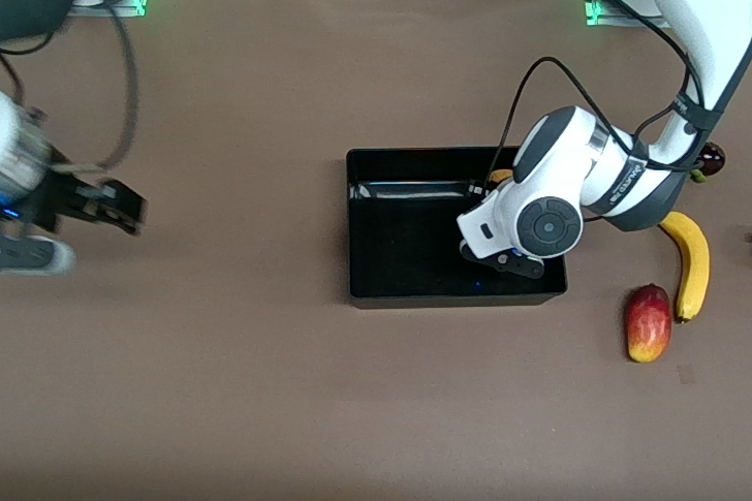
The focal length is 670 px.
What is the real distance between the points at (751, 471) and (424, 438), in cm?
48.9
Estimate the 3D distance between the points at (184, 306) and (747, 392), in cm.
88.9
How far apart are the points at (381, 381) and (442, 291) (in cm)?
17.4
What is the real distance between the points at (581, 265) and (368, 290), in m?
0.35
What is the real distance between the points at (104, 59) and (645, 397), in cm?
108.7
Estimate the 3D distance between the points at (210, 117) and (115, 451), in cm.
57.4
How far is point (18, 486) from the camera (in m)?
0.99
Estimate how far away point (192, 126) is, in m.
1.19
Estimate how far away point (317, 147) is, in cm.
117.1
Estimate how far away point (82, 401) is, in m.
1.03
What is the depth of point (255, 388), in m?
1.04
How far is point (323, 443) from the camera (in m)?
1.01
